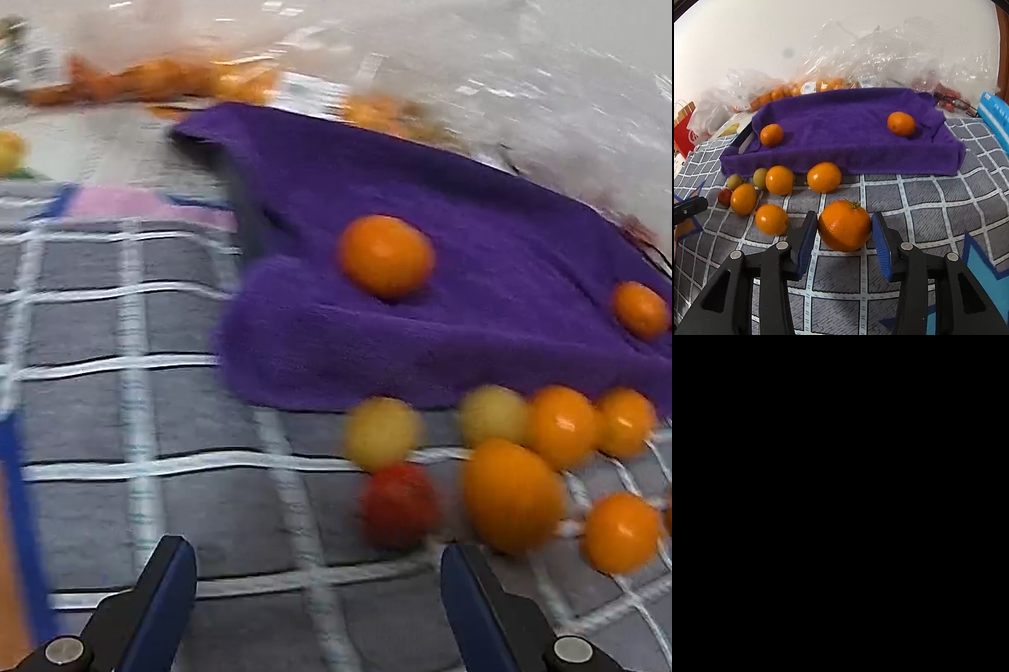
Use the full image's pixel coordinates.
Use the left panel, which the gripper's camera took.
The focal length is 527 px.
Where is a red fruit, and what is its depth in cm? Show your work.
Location: (399, 515)
Endpoints: (385, 467), (411, 549)
Span in the image = sqrt((411 - 385)^2 + (549 - 467)^2) = 86 px
Real span ≈ 2.5 cm
Distance = focal length * real span / span in the image = 527 * 2.5 / 86 = 15.3 cm
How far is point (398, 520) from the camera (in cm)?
14.4
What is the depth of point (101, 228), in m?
0.21
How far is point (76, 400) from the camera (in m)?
0.15
